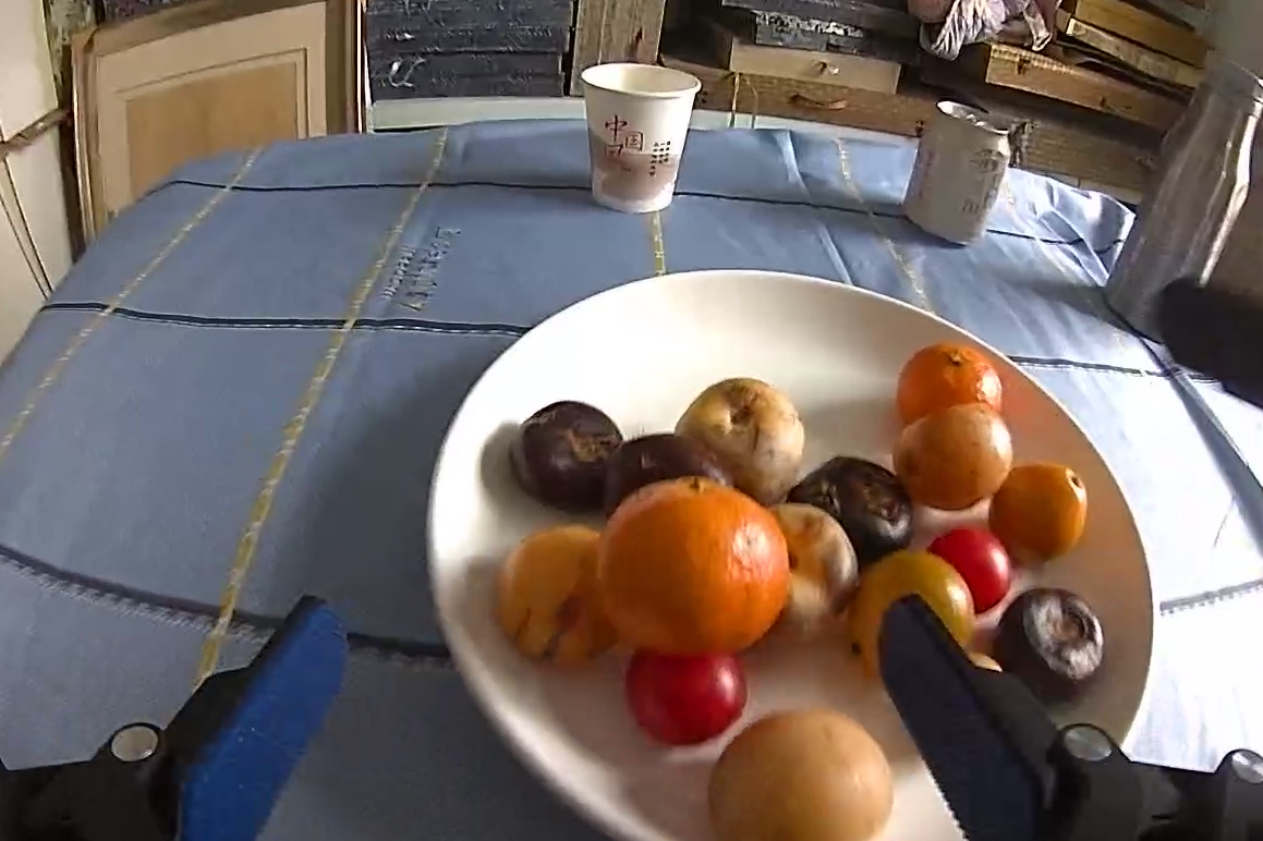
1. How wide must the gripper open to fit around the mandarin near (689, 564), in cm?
4.6cm
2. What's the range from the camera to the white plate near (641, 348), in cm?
27.6cm
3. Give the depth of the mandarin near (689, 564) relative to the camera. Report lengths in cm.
14.2cm
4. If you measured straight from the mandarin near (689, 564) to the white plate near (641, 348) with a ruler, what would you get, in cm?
14.7cm
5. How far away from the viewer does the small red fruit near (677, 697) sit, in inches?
6.2in
